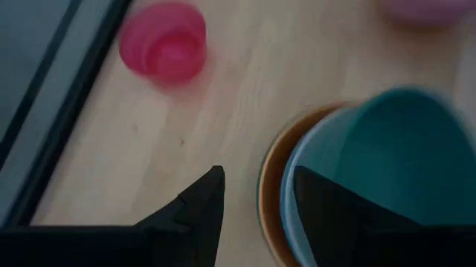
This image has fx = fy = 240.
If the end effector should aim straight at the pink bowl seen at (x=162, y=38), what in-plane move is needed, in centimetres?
12.5 centimetres to the left; 7.0 centimetres up.
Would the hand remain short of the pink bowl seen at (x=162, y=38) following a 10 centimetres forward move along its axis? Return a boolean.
True
